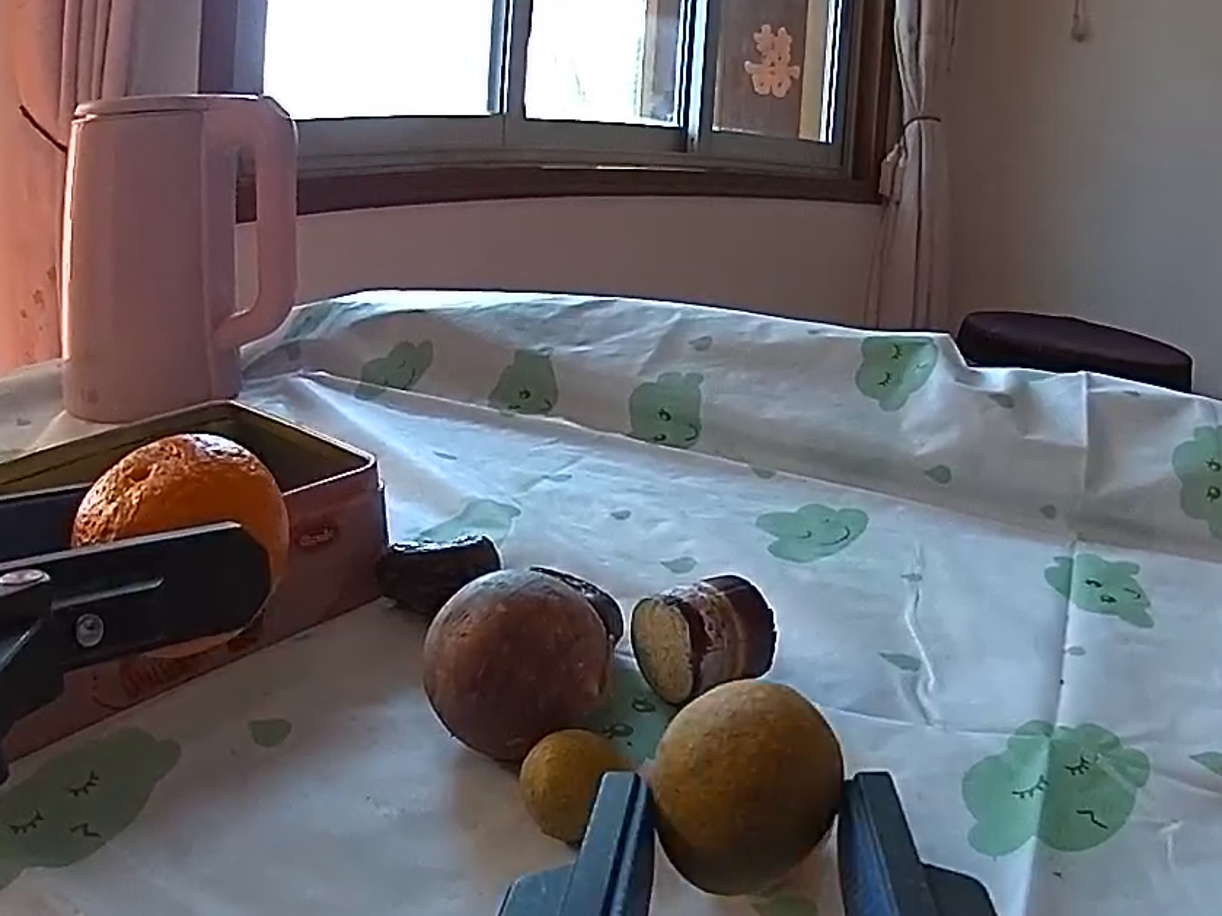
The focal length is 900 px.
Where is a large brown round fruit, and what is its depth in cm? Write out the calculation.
Location: (746, 763)
Edge pixels: (670, 856), (816, 709)
Apparent size = √((816 − 670)² + (856 − 709)²) = 207 px
Physical size ≈ 2.7 cm
Depth = focal length × physical size / apparent size = 900 × 2.7 / 207 = 11.7 cm
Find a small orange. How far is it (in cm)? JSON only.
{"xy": [181, 481], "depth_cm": 14.2}
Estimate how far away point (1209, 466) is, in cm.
39.2
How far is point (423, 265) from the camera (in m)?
1.406
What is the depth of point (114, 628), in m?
0.114
